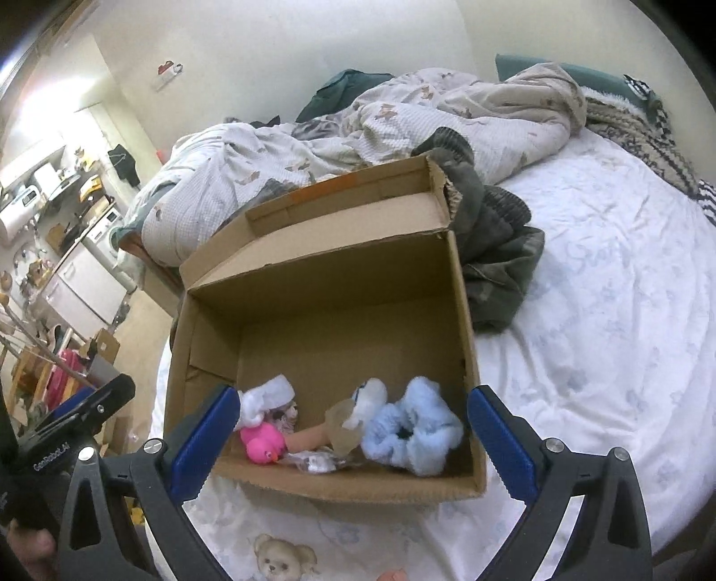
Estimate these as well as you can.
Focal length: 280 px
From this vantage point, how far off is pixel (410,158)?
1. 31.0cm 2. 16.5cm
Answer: 1
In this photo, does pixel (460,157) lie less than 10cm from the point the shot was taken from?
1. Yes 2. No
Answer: 2
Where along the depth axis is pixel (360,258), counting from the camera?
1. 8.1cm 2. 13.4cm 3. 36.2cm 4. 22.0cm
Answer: 4
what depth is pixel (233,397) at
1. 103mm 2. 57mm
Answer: 1
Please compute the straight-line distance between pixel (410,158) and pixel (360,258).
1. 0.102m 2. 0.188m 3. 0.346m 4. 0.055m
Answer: 2
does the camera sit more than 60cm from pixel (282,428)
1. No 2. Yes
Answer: 1
